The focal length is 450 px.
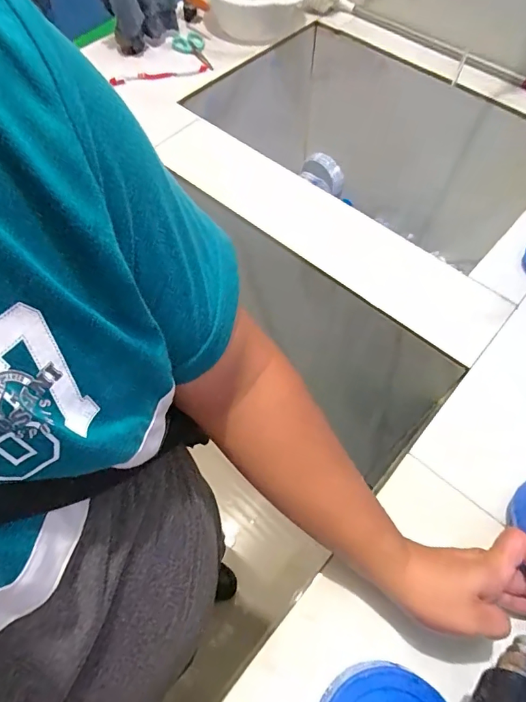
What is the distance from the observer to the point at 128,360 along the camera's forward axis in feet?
0.748

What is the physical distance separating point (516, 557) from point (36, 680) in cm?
37.3

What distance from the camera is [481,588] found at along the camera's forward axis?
1.209 feet

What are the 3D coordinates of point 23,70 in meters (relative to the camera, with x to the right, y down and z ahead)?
(-0.087, -0.101, 0.161)

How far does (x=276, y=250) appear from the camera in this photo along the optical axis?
66.6 cm

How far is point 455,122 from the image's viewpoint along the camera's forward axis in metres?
0.927

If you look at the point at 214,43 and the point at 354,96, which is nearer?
the point at 214,43

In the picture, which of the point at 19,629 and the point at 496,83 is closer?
the point at 19,629

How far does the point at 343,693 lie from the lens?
1.267 ft

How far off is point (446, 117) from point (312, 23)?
35.6 cm

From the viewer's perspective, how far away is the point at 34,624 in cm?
24.2

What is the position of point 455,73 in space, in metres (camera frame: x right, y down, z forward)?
(0.362, -0.525, 0.886)

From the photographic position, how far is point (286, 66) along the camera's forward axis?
38.31 inches

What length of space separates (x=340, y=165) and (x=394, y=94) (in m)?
0.219

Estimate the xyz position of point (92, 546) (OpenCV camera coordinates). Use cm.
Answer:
(-10.2, 11.6, 26.0)

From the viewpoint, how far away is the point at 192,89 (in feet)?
2.961

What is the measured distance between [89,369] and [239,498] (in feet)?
5.538

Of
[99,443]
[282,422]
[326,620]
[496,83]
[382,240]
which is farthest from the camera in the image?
[496,83]

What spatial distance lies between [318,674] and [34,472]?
0.349 meters

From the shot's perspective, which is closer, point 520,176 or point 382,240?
point 382,240

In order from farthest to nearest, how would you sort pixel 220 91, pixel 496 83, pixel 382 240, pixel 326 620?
pixel 220 91, pixel 496 83, pixel 382 240, pixel 326 620

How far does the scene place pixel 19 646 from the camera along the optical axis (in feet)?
0.787

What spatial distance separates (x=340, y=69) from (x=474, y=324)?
704 millimetres
